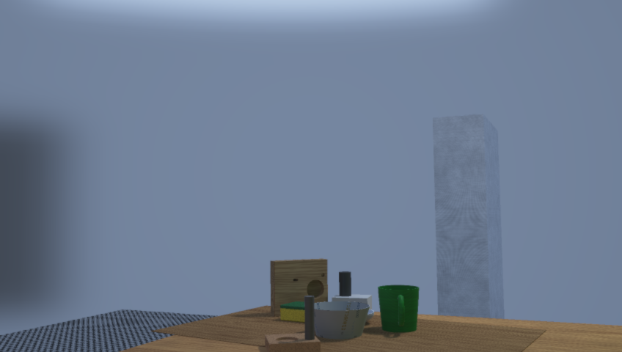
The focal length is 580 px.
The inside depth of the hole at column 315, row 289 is 15 millimetres.
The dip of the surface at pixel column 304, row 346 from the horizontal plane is 89°.
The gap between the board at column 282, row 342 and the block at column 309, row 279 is 261 millimetres.
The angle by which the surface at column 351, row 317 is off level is 73°.
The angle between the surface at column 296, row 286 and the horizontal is 90°.
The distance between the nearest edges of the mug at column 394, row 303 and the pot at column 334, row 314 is 27 millimetres.
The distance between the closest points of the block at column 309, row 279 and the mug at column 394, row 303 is 193 millimetres.
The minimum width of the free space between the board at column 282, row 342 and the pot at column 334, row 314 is 35 millimetres.
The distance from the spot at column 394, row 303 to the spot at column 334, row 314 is 120 millimetres.
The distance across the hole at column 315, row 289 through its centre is 40 millimetres.
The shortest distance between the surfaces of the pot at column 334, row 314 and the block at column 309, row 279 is 165 millimetres.
